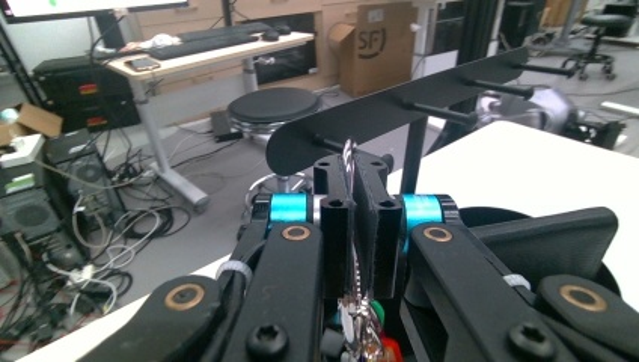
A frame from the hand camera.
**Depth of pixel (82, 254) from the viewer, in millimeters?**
It's 1226 millimeters away.

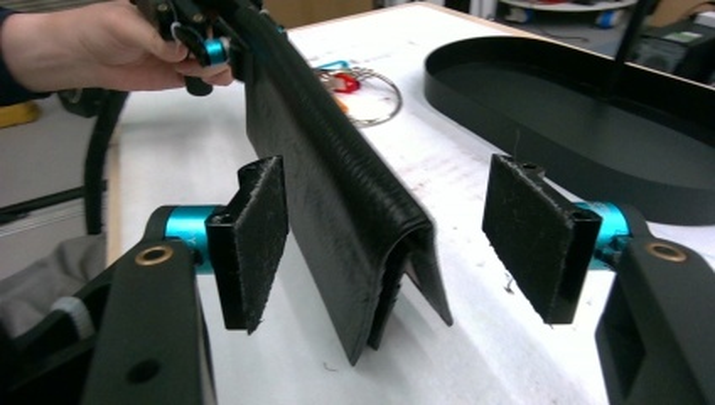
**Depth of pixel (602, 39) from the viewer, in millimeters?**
It's 2239 millimeters away.

